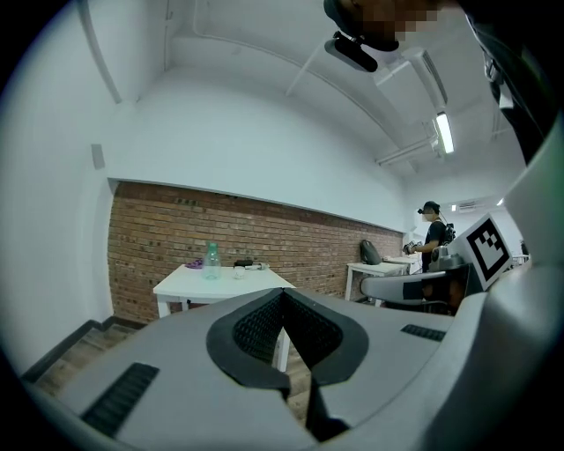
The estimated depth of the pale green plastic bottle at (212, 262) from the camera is 0.8 m.
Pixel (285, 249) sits 1.4 m from the camera.
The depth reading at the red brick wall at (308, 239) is 1.6 m.
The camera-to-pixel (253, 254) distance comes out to 1.3 m.
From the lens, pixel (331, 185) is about 1.6 m away.
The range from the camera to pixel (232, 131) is 1.1 m.
